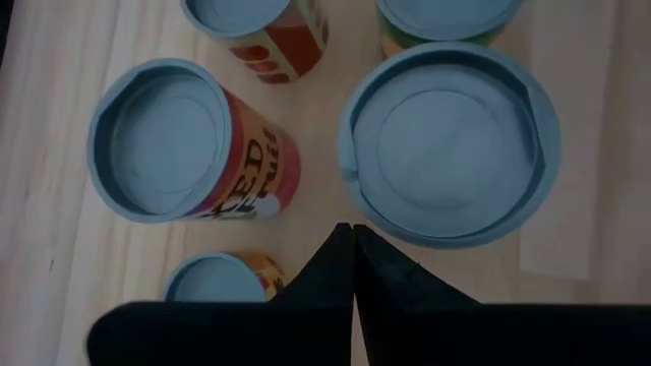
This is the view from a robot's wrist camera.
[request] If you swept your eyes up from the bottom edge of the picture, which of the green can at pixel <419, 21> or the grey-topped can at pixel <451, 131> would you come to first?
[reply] The grey-topped can.
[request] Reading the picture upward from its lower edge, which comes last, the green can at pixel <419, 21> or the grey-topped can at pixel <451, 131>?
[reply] The green can.
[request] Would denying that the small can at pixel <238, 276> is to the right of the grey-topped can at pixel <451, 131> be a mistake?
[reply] No.
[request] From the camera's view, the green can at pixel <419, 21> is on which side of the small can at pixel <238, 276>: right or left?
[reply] Right.
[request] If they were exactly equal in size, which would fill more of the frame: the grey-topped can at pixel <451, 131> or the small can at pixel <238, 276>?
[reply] The grey-topped can.
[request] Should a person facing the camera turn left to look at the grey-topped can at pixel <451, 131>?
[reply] Yes.
